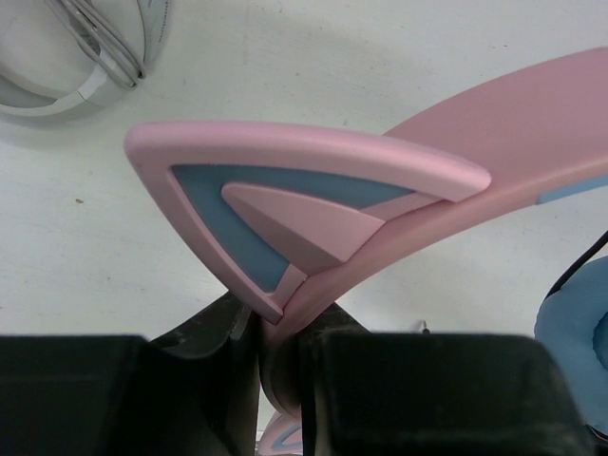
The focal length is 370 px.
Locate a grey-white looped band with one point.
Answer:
(86, 57)

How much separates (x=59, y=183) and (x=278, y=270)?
34.8cm

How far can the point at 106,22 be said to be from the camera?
27.0 centimetres

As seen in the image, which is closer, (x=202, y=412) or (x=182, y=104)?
(x=202, y=412)

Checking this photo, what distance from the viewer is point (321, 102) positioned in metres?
0.387

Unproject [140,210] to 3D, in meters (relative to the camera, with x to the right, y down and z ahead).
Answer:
(-0.154, -0.021, 0.366)

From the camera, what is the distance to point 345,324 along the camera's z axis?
0.281 feet

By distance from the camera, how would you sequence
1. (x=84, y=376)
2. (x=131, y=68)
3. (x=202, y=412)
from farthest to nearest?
(x=131, y=68), (x=202, y=412), (x=84, y=376)

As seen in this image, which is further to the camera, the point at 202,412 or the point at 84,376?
the point at 202,412

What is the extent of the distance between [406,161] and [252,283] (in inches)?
1.81

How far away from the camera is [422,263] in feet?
1.402

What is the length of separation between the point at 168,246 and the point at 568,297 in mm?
326

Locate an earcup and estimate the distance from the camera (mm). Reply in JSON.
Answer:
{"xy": [581, 324], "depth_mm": 162}

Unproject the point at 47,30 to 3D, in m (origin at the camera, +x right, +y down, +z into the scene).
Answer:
(-0.221, -0.177, 0.326)

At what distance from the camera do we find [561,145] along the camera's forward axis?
0.206ft

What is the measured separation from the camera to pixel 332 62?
385mm

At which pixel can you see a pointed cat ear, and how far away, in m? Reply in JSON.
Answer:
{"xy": [286, 203], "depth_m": 0.074}

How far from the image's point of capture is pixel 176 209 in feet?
0.244

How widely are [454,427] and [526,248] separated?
1.640ft

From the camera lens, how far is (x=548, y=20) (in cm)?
42.5
